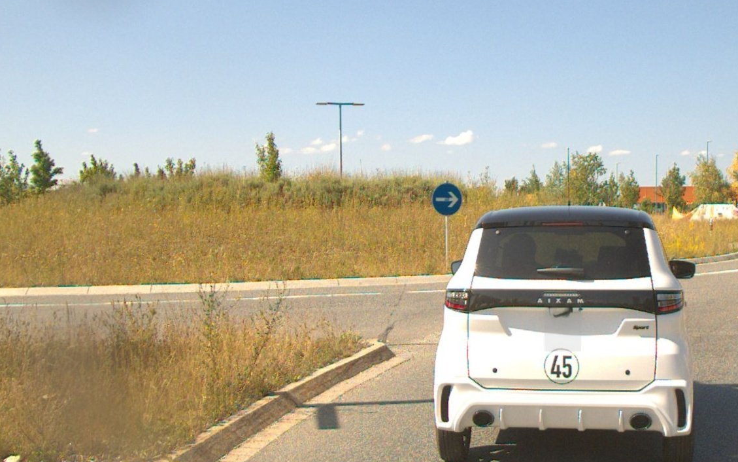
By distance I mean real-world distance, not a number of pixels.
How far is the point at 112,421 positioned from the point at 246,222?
16.6 metres

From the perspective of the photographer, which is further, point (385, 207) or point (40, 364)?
point (385, 207)

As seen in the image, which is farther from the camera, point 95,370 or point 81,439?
point 95,370

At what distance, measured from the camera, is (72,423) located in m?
6.47

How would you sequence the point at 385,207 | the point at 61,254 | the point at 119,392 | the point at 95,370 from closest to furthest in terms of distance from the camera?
the point at 119,392, the point at 95,370, the point at 61,254, the point at 385,207

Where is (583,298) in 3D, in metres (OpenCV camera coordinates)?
(1.19, 0.36, 5.82)

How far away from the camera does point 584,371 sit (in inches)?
227

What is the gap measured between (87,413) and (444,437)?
211 centimetres

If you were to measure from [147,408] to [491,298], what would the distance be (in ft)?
7.69

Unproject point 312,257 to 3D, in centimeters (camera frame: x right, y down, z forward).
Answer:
(-107, 48, 2047)

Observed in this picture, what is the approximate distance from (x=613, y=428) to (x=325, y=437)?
203 centimetres

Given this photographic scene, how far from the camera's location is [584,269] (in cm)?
581

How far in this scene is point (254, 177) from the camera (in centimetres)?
2576

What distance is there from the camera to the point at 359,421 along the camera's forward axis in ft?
24.0

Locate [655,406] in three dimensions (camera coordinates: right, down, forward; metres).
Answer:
(1.57, 0.92, 5.68)

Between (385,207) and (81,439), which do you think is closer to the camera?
(81,439)

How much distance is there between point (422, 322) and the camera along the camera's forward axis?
1264 cm

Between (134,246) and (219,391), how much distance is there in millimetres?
14887

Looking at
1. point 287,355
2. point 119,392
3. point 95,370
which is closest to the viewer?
point 119,392

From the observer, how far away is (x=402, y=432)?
7.02 m

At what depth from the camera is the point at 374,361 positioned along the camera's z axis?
949 cm

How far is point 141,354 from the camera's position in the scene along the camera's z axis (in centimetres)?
853

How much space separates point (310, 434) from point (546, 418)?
1.88 m
